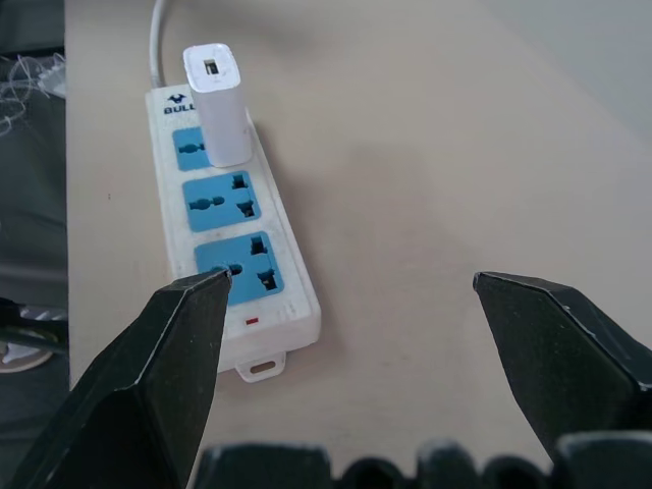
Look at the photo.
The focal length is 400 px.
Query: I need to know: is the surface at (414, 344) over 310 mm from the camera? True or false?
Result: false
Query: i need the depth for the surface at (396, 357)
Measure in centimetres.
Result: Somewhere near 18.7 cm.
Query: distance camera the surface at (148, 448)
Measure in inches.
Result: That's 2.4 in.
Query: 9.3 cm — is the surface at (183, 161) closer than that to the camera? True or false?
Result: false
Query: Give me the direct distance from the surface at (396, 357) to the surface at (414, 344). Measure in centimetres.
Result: That's roughly 1.1 cm.
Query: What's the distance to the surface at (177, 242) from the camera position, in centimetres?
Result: Maybe 18.5 cm.
